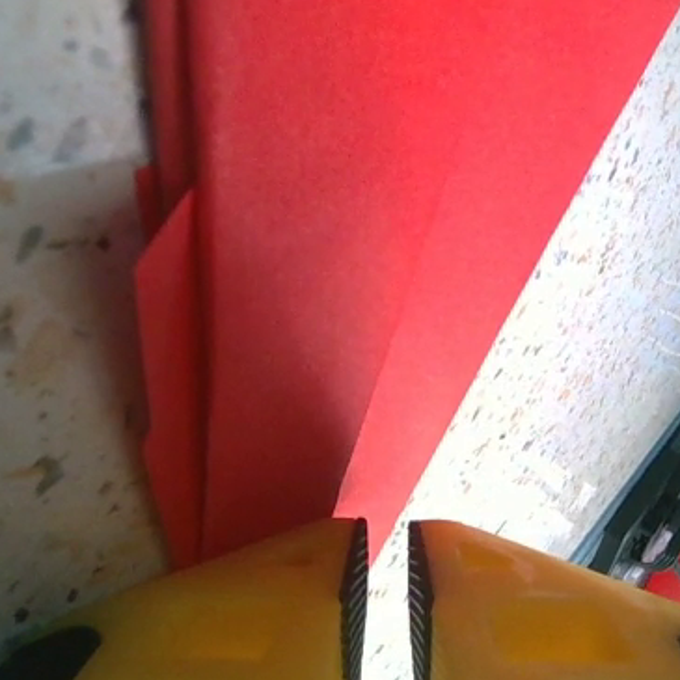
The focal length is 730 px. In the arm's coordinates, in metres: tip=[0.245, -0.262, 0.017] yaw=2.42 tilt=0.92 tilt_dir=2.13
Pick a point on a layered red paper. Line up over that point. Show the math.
Layered red paper: pixel (399, 47)
Spot straight below the gripper: (328, 511)
Gap right in the image ≈ 0.010 m
Gap up in the image ≈ 0.061 m
Image right, in the arm's axes = (cos(yaw), sin(yaw)) = (cos(2.42), sin(2.42)) = (-0.751, 0.661)
Image up, in the arm's axes = (-sin(yaw), cos(yaw)) = (-0.661, -0.751)
Move = gap right × image right + gap up × image up = 0.010 × (-0.751, 0.661) + 0.061 × (-0.661, -0.751) = (-0.048, -0.039) m
Goal = tip + move = (0.245, -0.262) + (-0.048, -0.039) = (0.197, -0.301) m
Distance to move = √((-0.048)² + (-0.039)²) = 0.062 m
Already lined up (within 0.02 m)? 0.062 ≥ 0.02, so no
